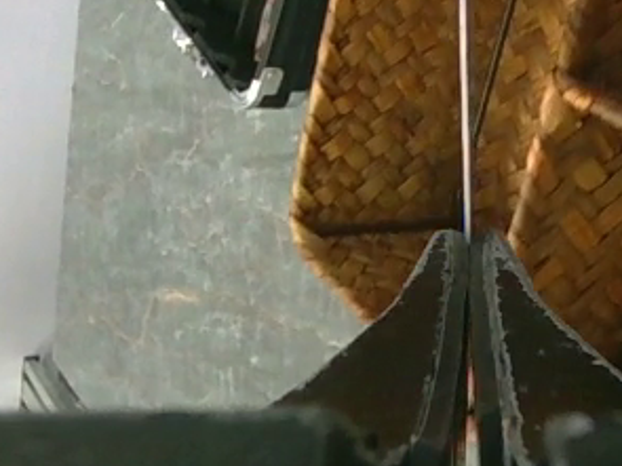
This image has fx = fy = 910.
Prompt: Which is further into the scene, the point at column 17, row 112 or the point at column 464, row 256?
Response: point at column 17, row 112

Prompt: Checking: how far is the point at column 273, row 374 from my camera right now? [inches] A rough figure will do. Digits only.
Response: 20

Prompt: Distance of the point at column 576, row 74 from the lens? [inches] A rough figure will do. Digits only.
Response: 8

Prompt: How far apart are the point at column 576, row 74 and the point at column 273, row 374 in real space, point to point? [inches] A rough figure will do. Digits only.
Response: 13

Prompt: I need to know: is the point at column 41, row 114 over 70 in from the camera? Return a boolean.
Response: false

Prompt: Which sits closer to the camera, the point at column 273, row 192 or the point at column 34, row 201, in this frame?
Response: point at column 273, row 192

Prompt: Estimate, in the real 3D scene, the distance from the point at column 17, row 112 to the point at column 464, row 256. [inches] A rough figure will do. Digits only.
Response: 32

